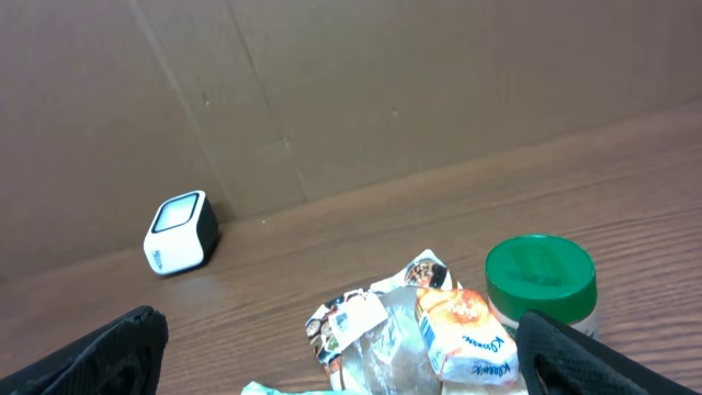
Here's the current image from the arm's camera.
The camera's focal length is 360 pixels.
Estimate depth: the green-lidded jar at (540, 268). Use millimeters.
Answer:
229 mm.
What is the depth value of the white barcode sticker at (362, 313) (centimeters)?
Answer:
31.0 cm.
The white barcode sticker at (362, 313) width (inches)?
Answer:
1.9 in.
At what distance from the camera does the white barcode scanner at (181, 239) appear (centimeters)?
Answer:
54.3 cm.
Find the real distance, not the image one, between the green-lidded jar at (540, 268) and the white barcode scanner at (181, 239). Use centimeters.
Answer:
49.3 cm.
